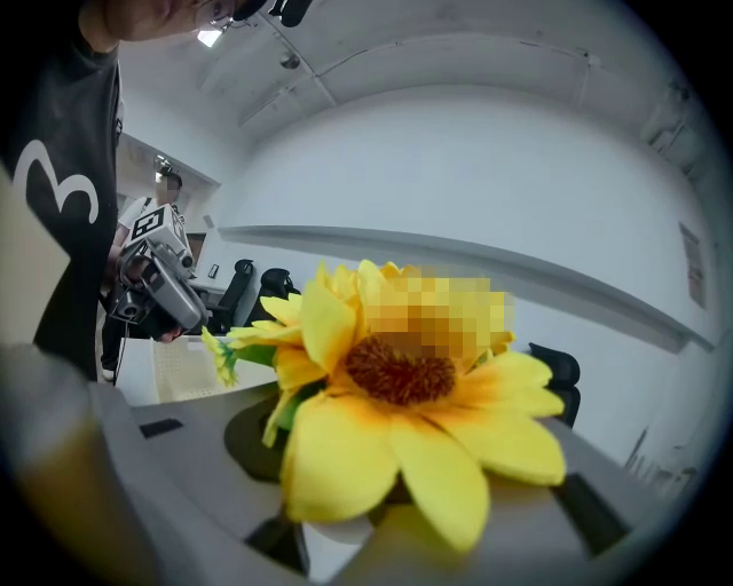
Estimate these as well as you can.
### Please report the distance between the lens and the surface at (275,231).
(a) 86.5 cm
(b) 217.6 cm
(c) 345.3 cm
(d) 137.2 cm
(d) 137.2 cm

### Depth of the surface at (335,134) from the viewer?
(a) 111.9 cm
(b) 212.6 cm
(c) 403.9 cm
(a) 111.9 cm

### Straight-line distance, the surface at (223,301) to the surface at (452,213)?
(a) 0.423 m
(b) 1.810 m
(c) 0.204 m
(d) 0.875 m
(b) 1.810 m

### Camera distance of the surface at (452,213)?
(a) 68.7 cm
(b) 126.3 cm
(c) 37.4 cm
(a) 68.7 cm

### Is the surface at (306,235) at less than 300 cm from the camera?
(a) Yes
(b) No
(a) Yes

